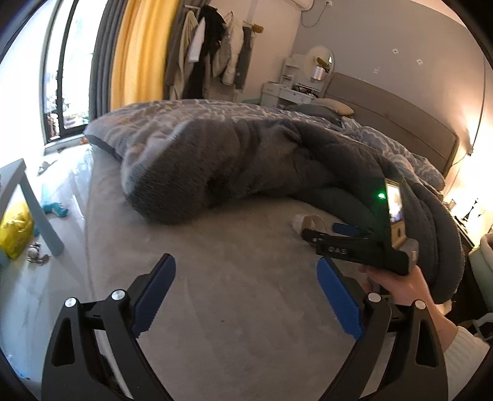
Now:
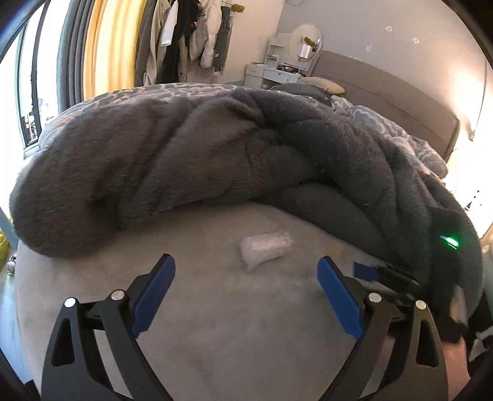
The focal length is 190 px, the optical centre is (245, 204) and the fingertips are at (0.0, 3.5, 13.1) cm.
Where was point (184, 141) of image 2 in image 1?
[266, 151]
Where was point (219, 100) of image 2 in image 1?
[277, 127]
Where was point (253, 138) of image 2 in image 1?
[295, 153]
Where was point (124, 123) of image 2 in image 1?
[230, 134]
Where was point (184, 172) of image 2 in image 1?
[269, 169]
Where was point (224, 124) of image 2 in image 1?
[282, 144]
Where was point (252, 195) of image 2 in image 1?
[295, 191]
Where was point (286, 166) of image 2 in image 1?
[316, 174]
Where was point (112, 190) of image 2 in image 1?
[224, 175]
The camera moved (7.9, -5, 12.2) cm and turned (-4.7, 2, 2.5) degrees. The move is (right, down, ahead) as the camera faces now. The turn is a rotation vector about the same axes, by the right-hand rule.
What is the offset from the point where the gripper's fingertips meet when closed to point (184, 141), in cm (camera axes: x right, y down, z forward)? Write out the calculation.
Same point in image 1: (266, 151)
Lens distortion: too large to triangulate
Depth by eye ≈ 17.0 cm
Right of the camera ≈ -5.9 cm
Down from the camera ≈ -6.1 cm
Offset = (right, down, depth) - fingertips = (-5.9, -6.1, 17.0) - (0.0, 3.5, 13.1) = (-5.9, -9.6, 3.9) cm
Between the fingers? no
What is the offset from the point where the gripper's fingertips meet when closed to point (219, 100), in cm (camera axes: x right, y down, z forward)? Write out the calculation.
Same point in image 1: (277, 127)
Lens distortion: too large to triangulate
Depth by eye ≈ 21.7 cm
Right of the camera ≈ -3.4 cm
Down from the camera ≈ -13.5 cm
Offset = (right, down, depth) - fingertips = (-3.4, -13.5, 21.7) - (0.0, 3.5, 13.1) = (-3.4, -17.0, 8.6) cm
Between the fingers? no
